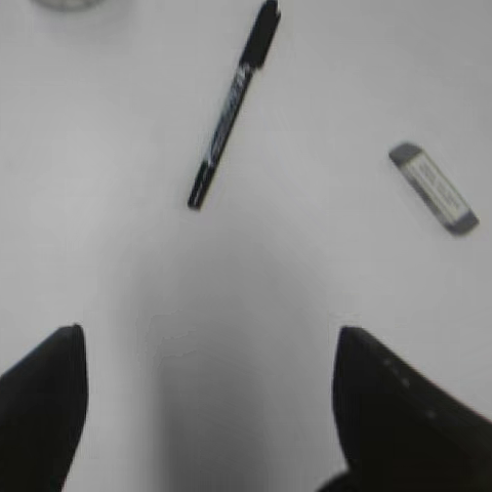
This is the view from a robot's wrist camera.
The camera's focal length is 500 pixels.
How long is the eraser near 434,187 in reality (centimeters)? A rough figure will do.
Roughly 6 centimeters at its longest.
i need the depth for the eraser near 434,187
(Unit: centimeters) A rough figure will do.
Around 30 centimeters.
